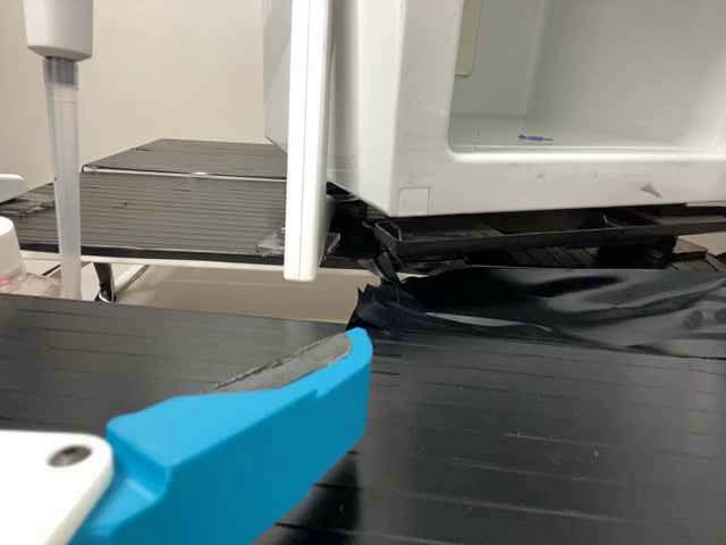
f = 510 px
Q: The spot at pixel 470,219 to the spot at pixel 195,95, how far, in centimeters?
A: roughly 78 centimeters
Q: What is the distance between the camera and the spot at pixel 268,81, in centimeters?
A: The depth is 51 centimeters.
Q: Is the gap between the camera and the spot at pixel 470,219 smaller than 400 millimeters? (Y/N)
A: Y
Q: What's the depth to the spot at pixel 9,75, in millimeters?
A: About 947 millimeters.
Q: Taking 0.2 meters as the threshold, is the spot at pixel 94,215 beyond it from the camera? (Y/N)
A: Y
